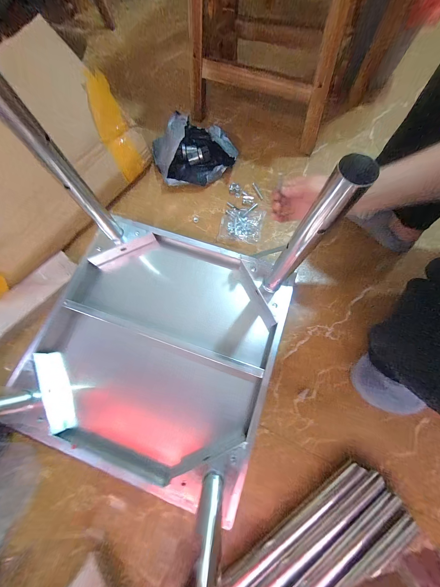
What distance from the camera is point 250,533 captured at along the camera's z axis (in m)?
0.356

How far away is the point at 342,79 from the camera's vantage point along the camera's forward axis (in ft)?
2.226

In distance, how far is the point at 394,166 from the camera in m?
0.297

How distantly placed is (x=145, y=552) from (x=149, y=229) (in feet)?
2.030

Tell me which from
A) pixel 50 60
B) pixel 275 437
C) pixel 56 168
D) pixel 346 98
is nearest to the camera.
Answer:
pixel 56 168

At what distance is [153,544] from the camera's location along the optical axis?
37.6cm

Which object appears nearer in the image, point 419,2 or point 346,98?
point 419,2

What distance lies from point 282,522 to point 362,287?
0.479 m

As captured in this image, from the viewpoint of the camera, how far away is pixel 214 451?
41.0cm

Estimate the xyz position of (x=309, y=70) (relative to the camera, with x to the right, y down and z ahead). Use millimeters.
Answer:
(289, -718, 674)

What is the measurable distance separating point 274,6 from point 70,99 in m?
0.713

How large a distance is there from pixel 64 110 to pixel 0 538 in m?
1.182

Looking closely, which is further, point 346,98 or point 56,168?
point 346,98

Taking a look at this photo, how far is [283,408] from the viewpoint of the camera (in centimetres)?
44.4

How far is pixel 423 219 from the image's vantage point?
0.461 m

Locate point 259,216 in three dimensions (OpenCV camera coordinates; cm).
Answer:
(10.5, -20.4, 56.2)

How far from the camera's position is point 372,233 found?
53.8 cm

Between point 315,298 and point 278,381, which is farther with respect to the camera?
point 315,298

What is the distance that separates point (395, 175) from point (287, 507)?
0.554 m

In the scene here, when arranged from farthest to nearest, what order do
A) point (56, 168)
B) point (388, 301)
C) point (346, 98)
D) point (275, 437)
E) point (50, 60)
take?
1. point (346, 98)
2. point (50, 60)
3. point (388, 301)
4. point (275, 437)
5. point (56, 168)

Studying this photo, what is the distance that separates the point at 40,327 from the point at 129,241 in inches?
11.74

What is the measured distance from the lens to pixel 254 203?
591mm

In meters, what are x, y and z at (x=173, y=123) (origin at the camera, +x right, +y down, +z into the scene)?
(-0.121, -0.446, 0.549)
